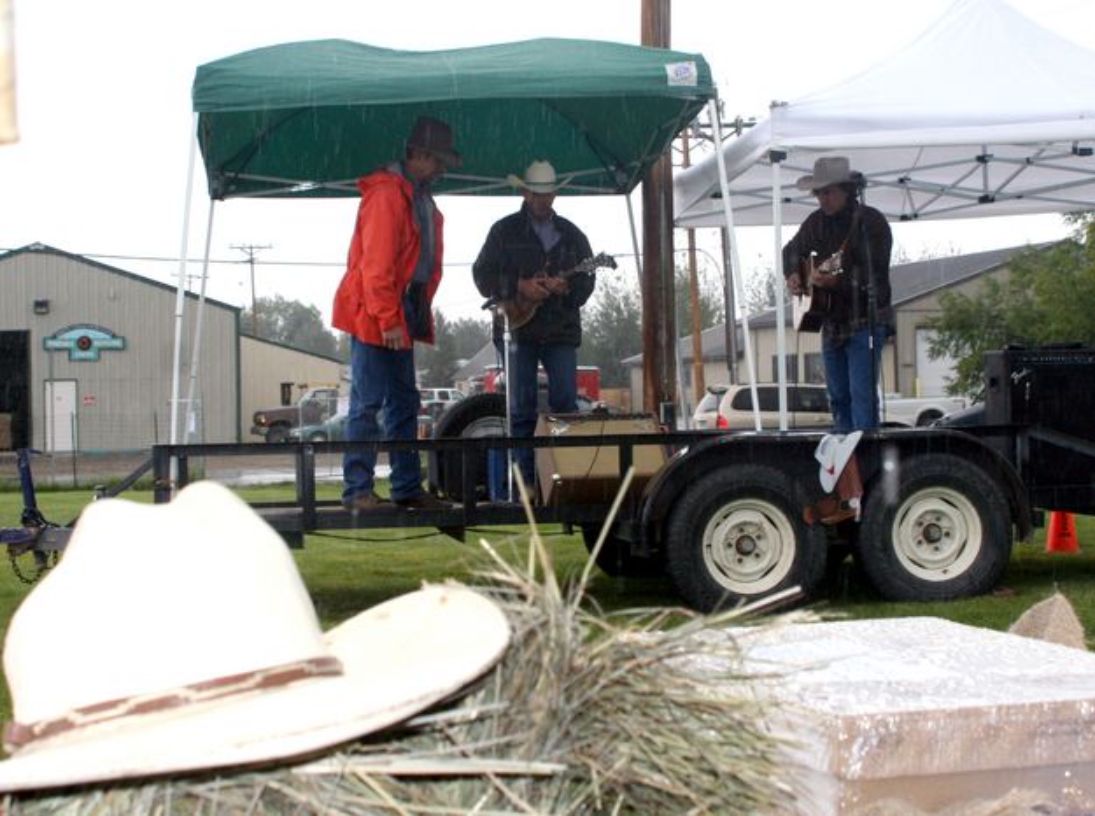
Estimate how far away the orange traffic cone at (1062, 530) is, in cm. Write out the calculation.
Edges: (1062, 511), (1062, 554)
Actual size ≈ 29.8 cm
Apparent size = 554 - 511 = 43 px
Focal length ≈ 1540 px
Distance = focal length × actual size / apparent size = 1540 × 29.8 / 43 = 1067.3 cm
